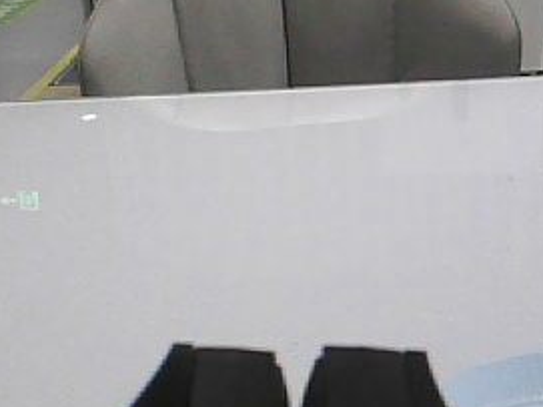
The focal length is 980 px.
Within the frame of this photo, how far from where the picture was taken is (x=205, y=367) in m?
0.108

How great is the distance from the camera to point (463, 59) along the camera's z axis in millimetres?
1094

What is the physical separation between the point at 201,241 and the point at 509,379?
0.779 ft

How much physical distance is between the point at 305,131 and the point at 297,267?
0.810ft

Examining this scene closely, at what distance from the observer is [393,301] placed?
0.530 m

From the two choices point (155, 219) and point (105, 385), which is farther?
point (155, 219)

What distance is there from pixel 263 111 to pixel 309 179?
174 millimetres

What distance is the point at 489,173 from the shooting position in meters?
0.686

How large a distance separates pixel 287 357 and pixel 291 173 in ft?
0.823

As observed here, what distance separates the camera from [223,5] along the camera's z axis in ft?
3.807

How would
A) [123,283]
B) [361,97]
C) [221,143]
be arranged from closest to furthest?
1. [123,283]
2. [221,143]
3. [361,97]

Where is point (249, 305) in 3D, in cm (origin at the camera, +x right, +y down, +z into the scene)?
(-1.2, 5.6, 53.7)

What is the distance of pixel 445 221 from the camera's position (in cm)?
61.8

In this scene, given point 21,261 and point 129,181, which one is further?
point 129,181

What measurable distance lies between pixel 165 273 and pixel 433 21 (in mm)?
635

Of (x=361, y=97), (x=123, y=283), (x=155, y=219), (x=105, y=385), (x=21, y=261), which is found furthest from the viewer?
(x=361, y=97)

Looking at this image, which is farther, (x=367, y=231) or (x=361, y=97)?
(x=361, y=97)

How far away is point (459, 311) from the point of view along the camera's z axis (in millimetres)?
516

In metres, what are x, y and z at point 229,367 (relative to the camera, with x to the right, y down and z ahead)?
(-0.005, 0.018, 0.108)

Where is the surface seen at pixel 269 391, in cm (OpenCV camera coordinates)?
(0.0, 2.0, 10.4)

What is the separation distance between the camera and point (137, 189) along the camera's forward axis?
708mm

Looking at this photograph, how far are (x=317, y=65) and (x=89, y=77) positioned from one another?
280mm

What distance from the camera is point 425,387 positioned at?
0.105 meters
